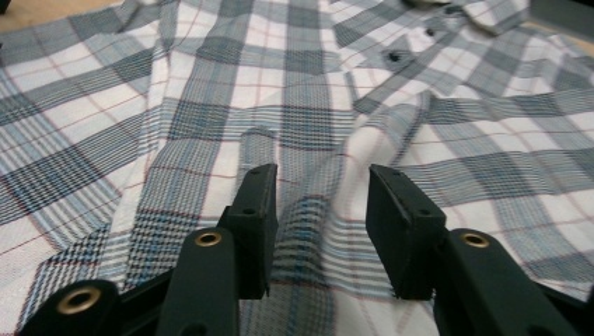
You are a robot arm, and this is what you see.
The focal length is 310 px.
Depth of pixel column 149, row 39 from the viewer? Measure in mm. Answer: 267 millimeters.
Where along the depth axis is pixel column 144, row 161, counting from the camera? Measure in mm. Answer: 178 millimeters.
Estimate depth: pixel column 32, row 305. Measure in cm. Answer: 12.2 centimeters.
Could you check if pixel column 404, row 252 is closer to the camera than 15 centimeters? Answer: Yes.
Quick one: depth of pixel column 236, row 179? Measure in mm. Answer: 172 millimeters.
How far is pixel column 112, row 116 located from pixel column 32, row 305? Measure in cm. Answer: 12.2 centimeters.
